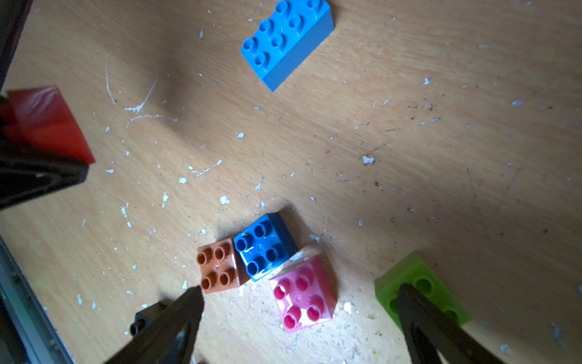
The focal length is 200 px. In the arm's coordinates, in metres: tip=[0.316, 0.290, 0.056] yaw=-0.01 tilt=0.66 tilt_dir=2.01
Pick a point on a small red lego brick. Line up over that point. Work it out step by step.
Small red lego brick: at (304, 294)
Spot straight below the gripper: (311, 276)
Gap right in the picture: about -0.005 m
Gap up in the picture: about -0.011 m
Picture right, in the arm's axes = (cos(yaw), sin(yaw)) = (cos(-0.01), sin(-0.01)) = (1.000, -0.010)
Picture up, in the arm's axes = (-sin(yaw), cos(yaw)) = (0.010, 1.000)
Move = gap right * picture right + gap up * picture up = -0.005 * (1.000, -0.010) + (-0.011) * (0.010, 1.000) = (-0.005, -0.011) m
New position = tip + move = (0.316, 0.290) + (-0.005, -0.011) = (0.311, 0.279) m
Distance to move = sqrt((-0.005)^2 + (-0.011)^2) = 0.012 m
Already lined up (within 0.02 m)? 0.012 < 0.02, so yes
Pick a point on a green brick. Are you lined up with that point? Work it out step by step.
Green brick: at (411, 271)
Spot straight below the gripper: (311, 276)
Gap right in the picture: about 0.053 m
Gap up in the picture: about 0.009 m
Picture right, in the arm's axes = (cos(yaw), sin(yaw)) = (cos(-0.01), sin(-0.01)) = (1.000, -0.010)
Picture up, in the arm's axes = (-sin(yaw), cos(yaw)) = (0.010, 1.000)
Move = gap right * picture right + gap up * picture up = 0.053 * (1.000, -0.010) + 0.009 * (0.010, 1.000) = (0.053, 0.008) m
New position = tip + move = (0.316, 0.290) + (0.053, 0.008) = (0.369, 0.298) m
Distance to move = sqrt(0.053^2 + 0.008^2) = 0.054 m
Lined up (within 0.02 m)? 0.054 >= 0.02, so no
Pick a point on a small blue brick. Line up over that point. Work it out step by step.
Small blue brick: at (298, 27)
Spot straight below the gripper: (311, 276)
Gap right in the picture: about -0.007 m
Gap up in the picture: about 0.150 m
Picture right, in the arm's axes = (cos(yaw), sin(yaw)) = (cos(-0.01), sin(-0.01)) = (1.000, -0.010)
Picture up, in the arm's axes = (-sin(yaw), cos(yaw)) = (0.010, 1.000)
Move = gap right * picture right + gap up * picture up = -0.007 * (1.000, -0.010) + 0.150 * (0.010, 1.000) = (-0.005, 0.150) m
New position = tip + move = (0.316, 0.290) + (-0.005, 0.150) = (0.311, 0.440) m
Distance to move = sqrt((-0.005)^2 + 0.150^2) = 0.150 m
Already lined up (within 0.02 m)? 0.150 >= 0.02, so no
